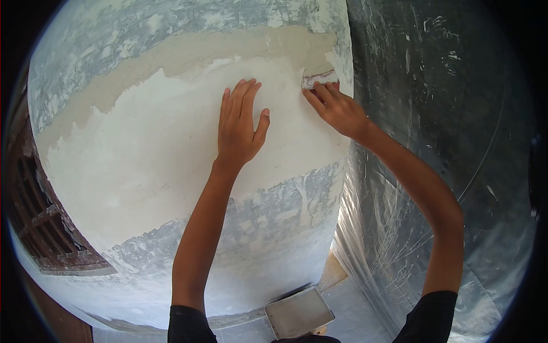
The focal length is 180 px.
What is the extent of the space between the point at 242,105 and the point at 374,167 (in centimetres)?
45.3

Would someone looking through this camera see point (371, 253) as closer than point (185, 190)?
No

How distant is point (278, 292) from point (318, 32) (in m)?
1.143

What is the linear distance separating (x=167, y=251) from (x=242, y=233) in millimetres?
242

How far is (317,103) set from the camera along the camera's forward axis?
0.306 m

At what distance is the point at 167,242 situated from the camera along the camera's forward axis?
405 mm

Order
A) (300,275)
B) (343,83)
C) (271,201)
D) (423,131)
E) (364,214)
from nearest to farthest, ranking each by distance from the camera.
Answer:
1. (423,131)
2. (343,83)
3. (271,201)
4. (364,214)
5. (300,275)

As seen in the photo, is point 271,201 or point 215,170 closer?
point 215,170

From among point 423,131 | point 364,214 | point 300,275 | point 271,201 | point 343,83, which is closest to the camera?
point 423,131

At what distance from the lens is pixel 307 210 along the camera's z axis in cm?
54.1

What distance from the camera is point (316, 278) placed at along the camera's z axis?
943mm

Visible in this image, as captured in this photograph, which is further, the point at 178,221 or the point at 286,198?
the point at 286,198

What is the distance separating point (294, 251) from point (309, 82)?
588 mm

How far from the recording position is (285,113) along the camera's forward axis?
0.361 m

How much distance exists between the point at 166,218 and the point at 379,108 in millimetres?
612

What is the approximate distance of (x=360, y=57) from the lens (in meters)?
0.333

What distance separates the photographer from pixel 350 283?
127.3 cm

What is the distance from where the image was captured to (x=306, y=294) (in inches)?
35.39

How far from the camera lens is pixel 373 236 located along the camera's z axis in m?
0.679

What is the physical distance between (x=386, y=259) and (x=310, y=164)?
0.597 metres

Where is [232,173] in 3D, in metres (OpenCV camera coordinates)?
(-0.074, -0.005, 0.311)

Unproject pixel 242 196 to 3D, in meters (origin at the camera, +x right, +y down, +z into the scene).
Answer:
(-0.076, 0.051, 0.426)

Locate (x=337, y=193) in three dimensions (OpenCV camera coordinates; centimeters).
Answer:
(21.2, 5.9, 55.7)
